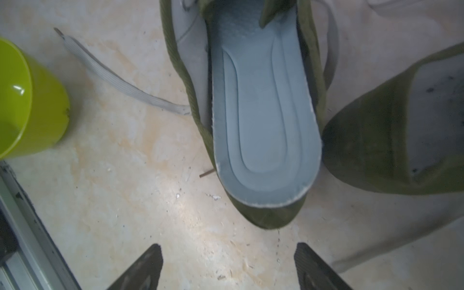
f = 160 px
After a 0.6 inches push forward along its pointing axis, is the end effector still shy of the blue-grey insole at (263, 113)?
yes
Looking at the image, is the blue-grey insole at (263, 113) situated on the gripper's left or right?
right
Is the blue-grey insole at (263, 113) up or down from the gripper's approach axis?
up
